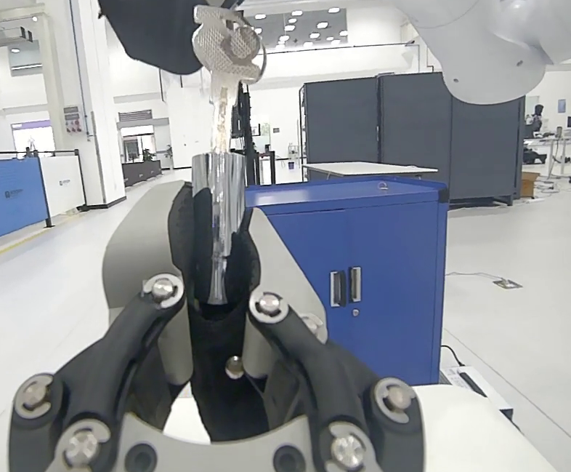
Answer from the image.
Of the spot at pixel <37, 445> and the spot at pixel <17, 185>, which lies nearer to the camera?
In the depth comparison of the spot at pixel <37, 445> and the spot at pixel <17, 185>, the closer one is the spot at pixel <37, 445>.
Say which is more distant from the camera: the spot at pixel <81, 9> or the spot at pixel <17, 426>.
Comparing the spot at pixel <17, 426> and the spot at pixel <81, 9>, the more distant object is the spot at pixel <81, 9>.
How far does the camera sit from the spot at pixel <561, 116>?
The estimated depth of the spot at pixel <561, 116> from the camera is 6.26 metres.
How far into the scene is the spot at pixel <354, 298>, counting from the camera?
The spot at pixel <354, 298> sits 1.11 metres from the camera.
Determine the distance from the spot at pixel <17, 185> to the spot at pixel <354, 298>.
Taking depth into account, the spot at pixel <17, 185> and the spot at pixel <354, 298> are 4.57 metres apart.
